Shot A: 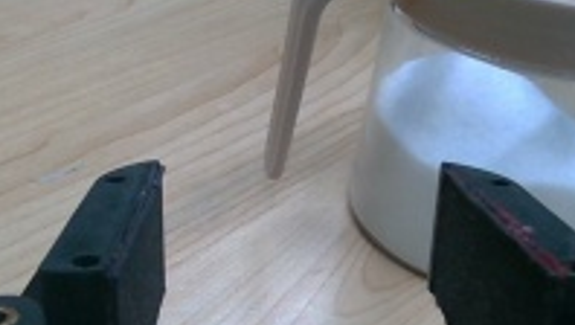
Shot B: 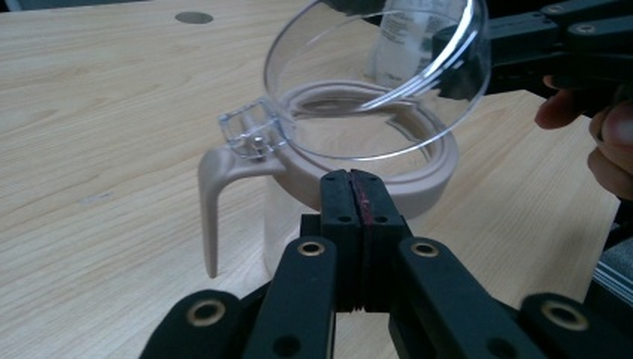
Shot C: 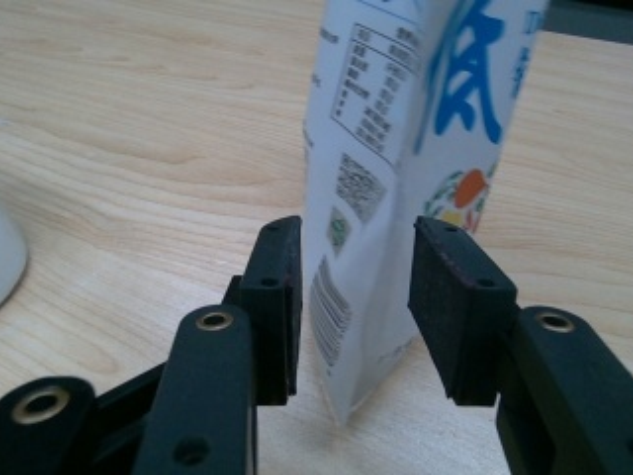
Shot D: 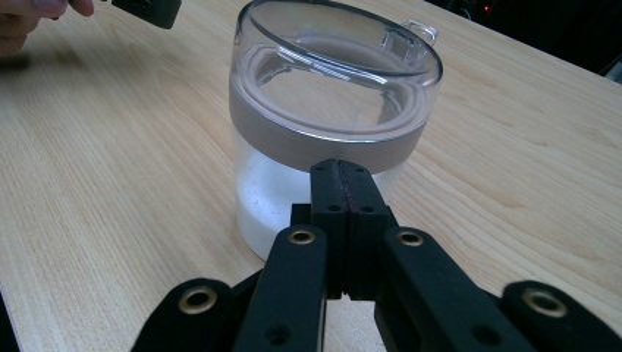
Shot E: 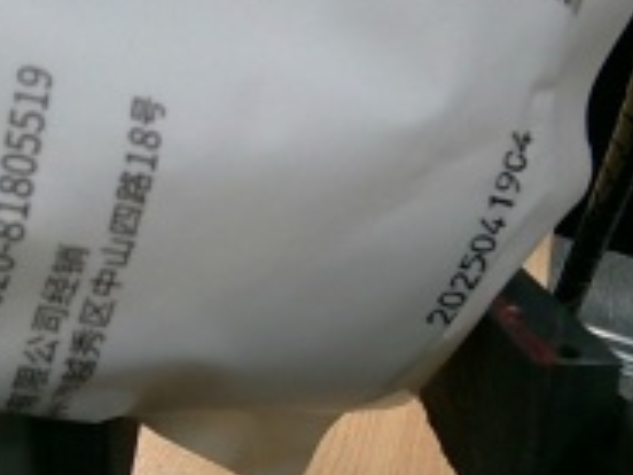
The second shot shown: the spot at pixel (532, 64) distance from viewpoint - 11 centimeters
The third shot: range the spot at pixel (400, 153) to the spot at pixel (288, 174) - 15 centimeters
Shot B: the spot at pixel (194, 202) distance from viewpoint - 21 centimeters
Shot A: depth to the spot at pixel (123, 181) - 9 centimeters
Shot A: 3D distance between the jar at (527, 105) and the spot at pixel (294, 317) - 8 centimeters
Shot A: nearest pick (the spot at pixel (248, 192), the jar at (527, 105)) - the jar at (527, 105)
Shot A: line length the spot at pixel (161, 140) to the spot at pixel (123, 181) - 15 centimeters
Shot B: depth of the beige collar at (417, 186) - 10 centimeters
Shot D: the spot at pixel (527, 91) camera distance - 35 centimeters
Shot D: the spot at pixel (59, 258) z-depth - 15 centimeters
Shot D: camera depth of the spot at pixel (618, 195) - 24 centimeters
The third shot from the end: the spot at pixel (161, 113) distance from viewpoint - 30 centimeters
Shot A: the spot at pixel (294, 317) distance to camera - 18 centimeters
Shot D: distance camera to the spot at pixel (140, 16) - 22 centimeters
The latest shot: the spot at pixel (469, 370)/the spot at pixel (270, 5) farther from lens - the spot at pixel (469, 370)
